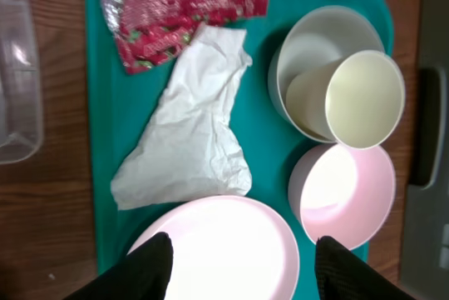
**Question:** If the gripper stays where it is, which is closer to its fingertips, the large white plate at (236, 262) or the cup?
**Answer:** the cup

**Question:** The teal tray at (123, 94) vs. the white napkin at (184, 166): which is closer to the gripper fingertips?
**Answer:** the white napkin

